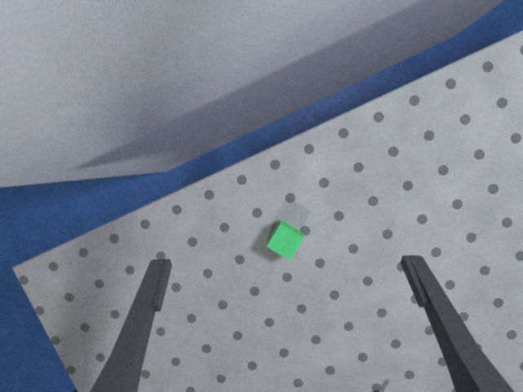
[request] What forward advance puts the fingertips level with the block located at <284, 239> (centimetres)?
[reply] Estimated 21.6 cm.
